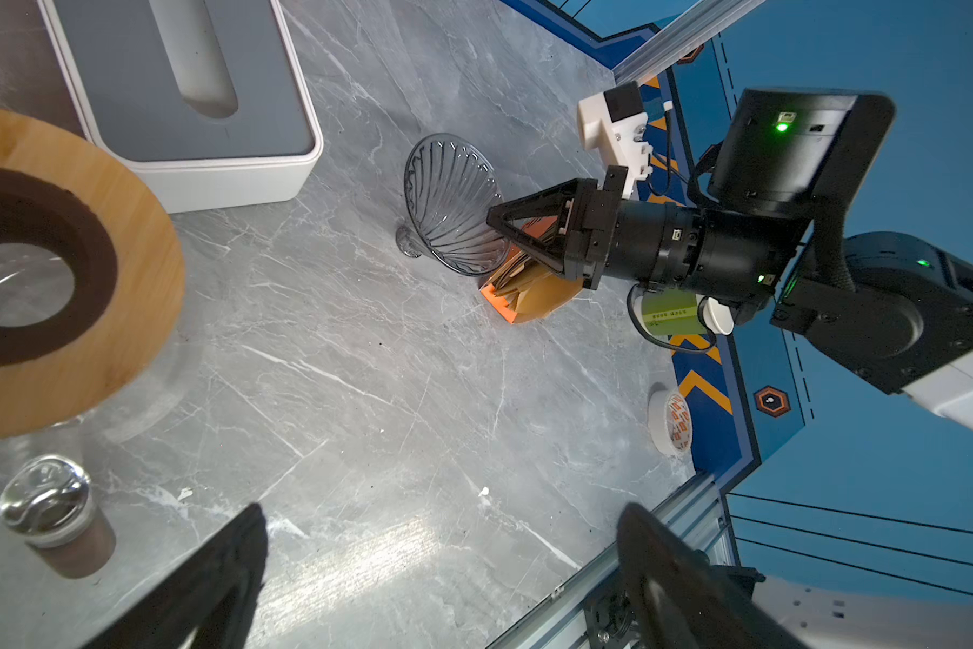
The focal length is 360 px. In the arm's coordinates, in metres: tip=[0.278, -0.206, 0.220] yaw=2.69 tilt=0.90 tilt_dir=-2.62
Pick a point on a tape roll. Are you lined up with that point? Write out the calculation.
Tape roll: at (30, 185)
Where the gripper would land if lowered straight down: (268, 457)
Error right in the image: about -0.108 m
Error up in the image: about 0.097 m
Image right, in the arm's axes = (cos(yaw), sin(yaw)) = (cos(2.69), sin(2.69)) = (-0.900, 0.436)
Image up, in the arm's axes = (-sin(yaw), cos(yaw)) = (-0.436, -0.900)
Move = error right * image right + error up * image up = -0.108 * (-0.900, 0.436) + 0.097 * (-0.436, -0.900) = (0.055, -0.134) m
Goal = tip + move = (0.278, -0.206) + (0.055, -0.134) = (0.333, -0.340) m
Length of the move = sqrt(0.055^2 + (-0.134)^2) = 0.145 m
Lined up (within 0.02 m)? 0.145 >= 0.02, so no
